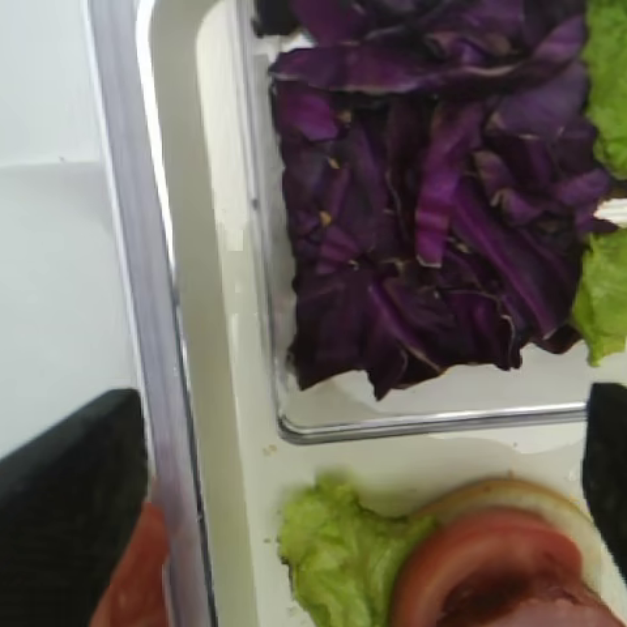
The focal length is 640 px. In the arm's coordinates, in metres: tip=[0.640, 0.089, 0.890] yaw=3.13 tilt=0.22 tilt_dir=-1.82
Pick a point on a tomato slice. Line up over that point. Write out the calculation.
Tomato slice: pixel (498, 545)
Going straight down, the gripper lands at: (350, 336)
Gap right in the image ~ 0.044 m
Gap up in the image ~ -0.063 m
Image right, in the arm's axes = (cos(yaw), sin(yaw)) = (cos(3.13), sin(3.13)) = (-1.000, 0.012)
Image up, in the arm's axes = (-sin(yaw), cos(yaw)) = (-0.012, -1.000)
Move = gap right * image right + gap up * image up = 0.044 * (-1.000, 0.012) + (-0.063) * (-0.012, -1.000) = (-0.043, 0.064) m
New position = tip + move = (0.640, 0.089) + (-0.043, 0.064) = (0.597, 0.153) m
Length of the move = sqrt((-0.043)**2 + 0.064**2) = 0.077 m
Lined up before the move (within 0.02 m)? 0.077 >= 0.02, so no
